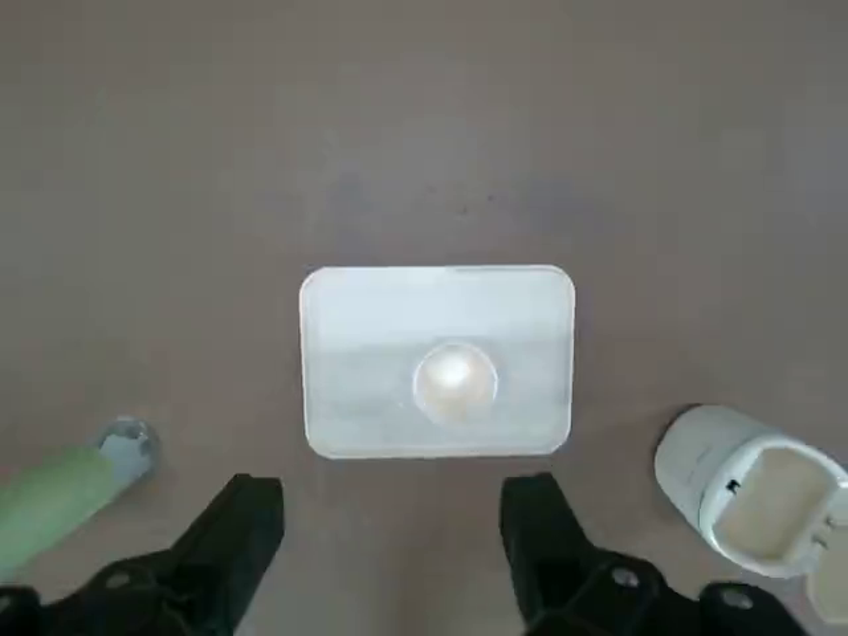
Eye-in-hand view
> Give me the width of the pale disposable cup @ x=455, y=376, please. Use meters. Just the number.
0.094
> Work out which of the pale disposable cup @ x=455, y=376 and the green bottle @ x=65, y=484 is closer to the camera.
green bottle
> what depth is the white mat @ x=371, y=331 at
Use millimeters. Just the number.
578
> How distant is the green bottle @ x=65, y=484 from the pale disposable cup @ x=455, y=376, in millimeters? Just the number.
390
